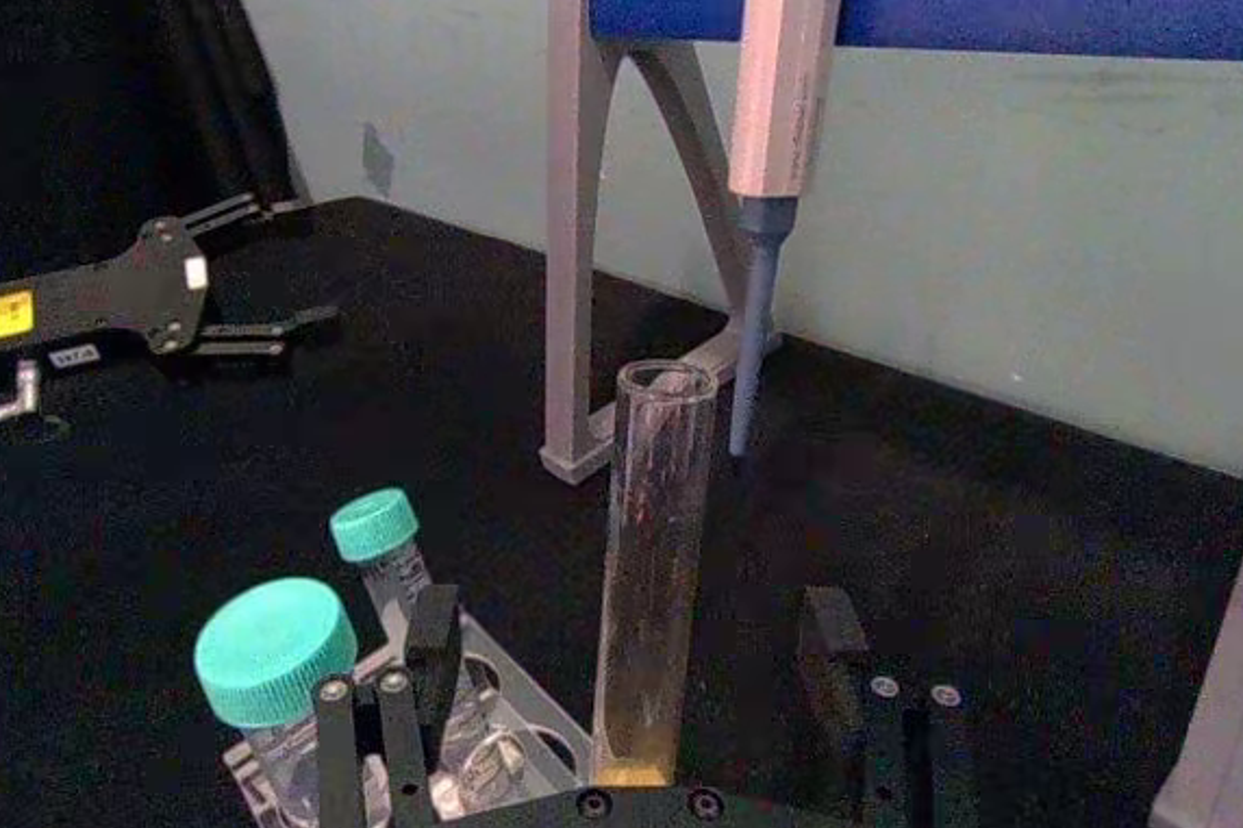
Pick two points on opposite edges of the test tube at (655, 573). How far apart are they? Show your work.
Actual size ≈ 1.8 cm
Edge pixels: (604, 570), (695, 577)
Apparent size = √((695 − 604)² + (577 − 570)²) = 91 px
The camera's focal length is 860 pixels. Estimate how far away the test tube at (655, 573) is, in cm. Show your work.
Distance = focal length × actual size / apparent size = 860 × 1.8 / 91 = 17.0 cm
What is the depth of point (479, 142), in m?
0.70
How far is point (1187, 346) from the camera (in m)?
0.36
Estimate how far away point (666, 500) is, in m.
0.16
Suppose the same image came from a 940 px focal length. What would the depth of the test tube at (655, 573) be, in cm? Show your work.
Distance = focal length × actual size / apparent size = 940 × 1.8 / 91 = 18.6 cm
